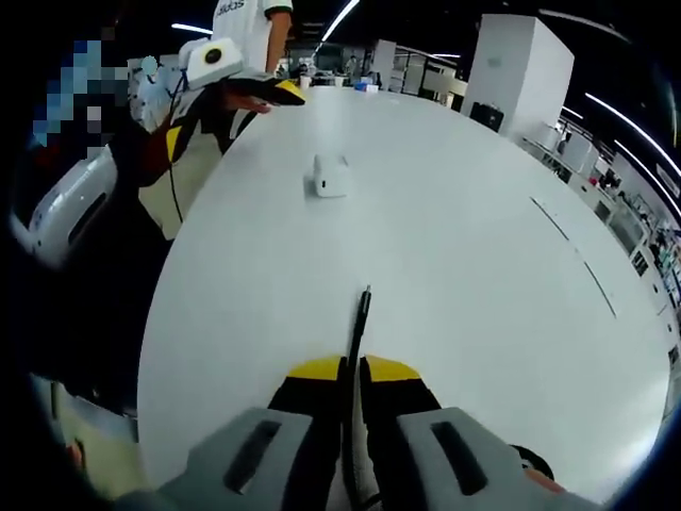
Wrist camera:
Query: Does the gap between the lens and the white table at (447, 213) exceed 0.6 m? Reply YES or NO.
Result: NO.
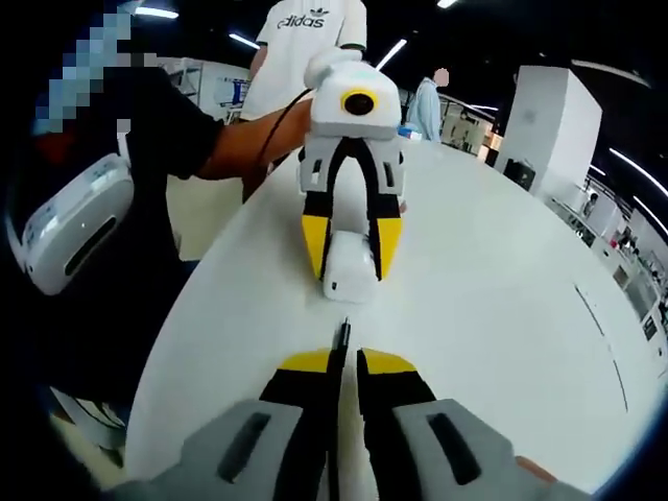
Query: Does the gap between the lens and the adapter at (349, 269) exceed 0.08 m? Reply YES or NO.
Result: YES.
